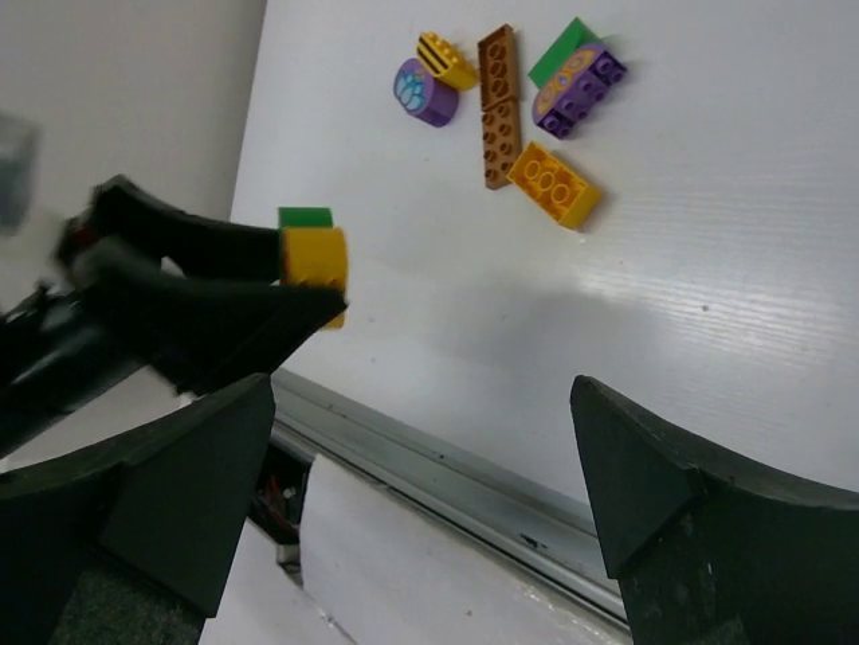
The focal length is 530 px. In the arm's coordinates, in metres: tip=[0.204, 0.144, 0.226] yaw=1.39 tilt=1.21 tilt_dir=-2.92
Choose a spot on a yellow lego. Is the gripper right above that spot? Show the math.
Yellow lego: at (559, 191)
Going straight down, the gripper lands at: (707, 396)
Offset right in the image ≈ -0.077 m
Offset up in the image ≈ 0.137 m
Image right, in the arm's axes = (cos(yaw), sin(yaw)) = (cos(1.39), sin(1.39)) = (0.180, 0.984)
Image up, in the arm's axes = (-sin(yaw), cos(yaw)) = (-0.984, 0.180)
Move = offset right · image right + offset up · image up = -0.077 · (0.180, 0.984) + 0.137 · (-0.984, 0.180) = (-0.149, -0.051) m
New position = tip + move = (0.204, 0.144) + (-0.149, -0.051) = (0.055, 0.093) m
Length of the move = √((-0.149)² + (-0.051)²) = 0.157 m
Lined up (within 0.02 m)? 0.157 ≥ 0.02, so no
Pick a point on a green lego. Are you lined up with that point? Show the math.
Green lego: at (577, 34)
Going straight down, the gripper lands at: (707, 396)
Offset right in the image ≈ -0.048 m
Offset up in the image ≈ 0.234 m
Image right, in the arm's axes = (cos(yaw), sin(yaw)) = (cos(1.39), sin(1.39)) = (0.180, 0.984)
Image up, in the arm's axes = (-sin(yaw), cos(yaw)) = (-0.984, 0.180)
Move = offset right · image right + offset up · image up = -0.048 · (0.180, 0.984) + 0.234 · (-0.984, 0.180) = (-0.239, -0.005) m
New position = tip + move = (0.204, 0.144) + (-0.239, -0.005) = (-0.035, 0.139) m
Length of the move = √((-0.239)² + (-0.005)²) = 0.239 m
Lined up (within 0.02 m)? 0.239 ≥ 0.02, so no
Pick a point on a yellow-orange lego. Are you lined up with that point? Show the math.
Yellow-orange lego: at (317, 261)
Going straight down, the gripper lands at: (707, 396)
Offset right in the image ≈ -0.130 m
Offset up in the image ≈ 0.071 m
Image right, in the arm's axes = (cos(yaw), sin(yaw)) = (cos(1.39), sin(1.39)) = (0.180, 0.984)
Image up, in the arm's axes = (-sin(yaw), cos(yaw)) = (-0.984, 0.180)
Move = offset right · image right + offset up · image up = -0.130 · (0.180, 0.984) + 0.071 · (-0.984, 0.180) = (-0.093, -0.115) m
New position = tip + move = (0.204, 0.144) + (-0.093, -0.115) = (0.111, 0.029) m
Length of the move = √((-0.093)² + (-0.115)²) = 0.148 m
Lined up (within 0.02 m)? 0.148 ≥ 0.02, so no
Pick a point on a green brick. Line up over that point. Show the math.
Green brick: at (302, 218)
Going straight down, the gripper lands at: (707, 396)
Offset right in the image ≈ -0.151 m
Offset up in the image ≈ 0.101 m
Image right, in the arm's axes = (cos(yaw), sin(yaw)) = (cos(1.39), sin(1.39)) = (0.180, 0.984)
Image up, in the arm's axes = (-sin(yaw), cos(yaw)) = (-0.984, 0.180)
Move = offset right · image right + offset up · image up = -0.151 · (0.180, 0.984) + 0.101 · (-0.984, 0.180) = (-0.127, -0.130) m
New position = tip + move = (0.204, 0.144) + (-0.127, -0.130) = (0.077, 0.014) m
Length of the move = √((-0.127)² + (-0.130)²) = 0.182 m
Lined up before the move (within 0.02 m)? 0.182 ≥ 0.02, so no
